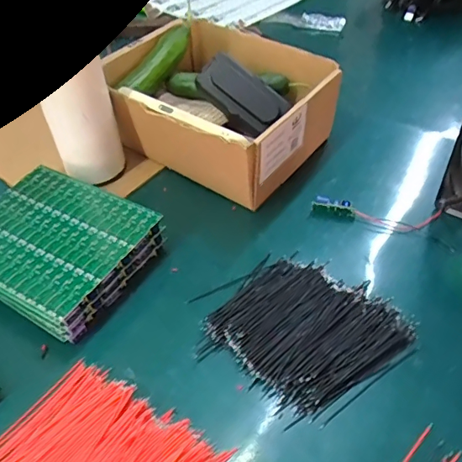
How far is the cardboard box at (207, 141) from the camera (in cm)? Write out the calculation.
Edges: (102, 60), (329, 135)
Actual size ~ 26.6 cm
Size in pixels = sqrt((329 - 102)**2 + (135 - 60)**2) = 239 px
Focal length ~ 470 px
Depth = focal length * actual size / size in pixels = 470 * 26.6 / 239 = 52.3 cm
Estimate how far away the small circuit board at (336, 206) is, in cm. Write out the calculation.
Edges: (311, 203), (355, 210)
Actual size ~ 4.3 cm
Size in pixels = sqrt((355 - 311)**2 + (210 - 203)**2) = 45 px
Depth = focal length * actual size / size in pixels = 470 * 4.3 / 45 = 44.9 cm
